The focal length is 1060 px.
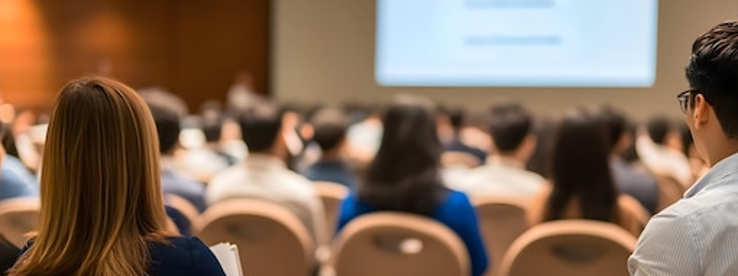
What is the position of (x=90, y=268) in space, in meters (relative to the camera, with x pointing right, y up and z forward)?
(-0.52, -0.24, 1.96)

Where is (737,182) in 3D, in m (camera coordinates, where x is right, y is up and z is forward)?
(0.64, -0.08, 1.84)

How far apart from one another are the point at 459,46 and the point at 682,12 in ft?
9.22

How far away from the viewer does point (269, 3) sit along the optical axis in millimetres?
15896

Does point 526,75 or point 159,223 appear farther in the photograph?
point 526,75

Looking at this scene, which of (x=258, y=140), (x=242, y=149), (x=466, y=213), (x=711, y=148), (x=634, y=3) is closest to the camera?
(x=711, y=148)

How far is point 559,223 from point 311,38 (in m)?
12.0

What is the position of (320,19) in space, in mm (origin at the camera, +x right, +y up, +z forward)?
(-694, 1698, 15136)

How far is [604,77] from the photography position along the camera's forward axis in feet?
43.1

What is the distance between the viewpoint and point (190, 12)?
16349 mm

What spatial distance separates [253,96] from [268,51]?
1.16 meters

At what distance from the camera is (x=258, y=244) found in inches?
153

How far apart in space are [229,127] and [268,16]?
736 centimetres

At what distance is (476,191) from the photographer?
520 centimetres

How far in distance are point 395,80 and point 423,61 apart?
60 centimetres

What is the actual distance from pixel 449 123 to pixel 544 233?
6.31 meters

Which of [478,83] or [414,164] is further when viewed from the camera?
[478,83]

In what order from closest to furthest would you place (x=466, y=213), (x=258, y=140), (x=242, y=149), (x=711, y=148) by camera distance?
(x=711, y=148), (x=466, y=213), (x=258, y=140), (x=242, y=149)

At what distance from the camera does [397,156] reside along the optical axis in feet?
13.6

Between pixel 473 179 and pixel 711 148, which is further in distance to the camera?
pixel 473 179

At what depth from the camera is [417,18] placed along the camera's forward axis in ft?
45.9

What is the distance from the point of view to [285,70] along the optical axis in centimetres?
1545

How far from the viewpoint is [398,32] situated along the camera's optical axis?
46.8ft
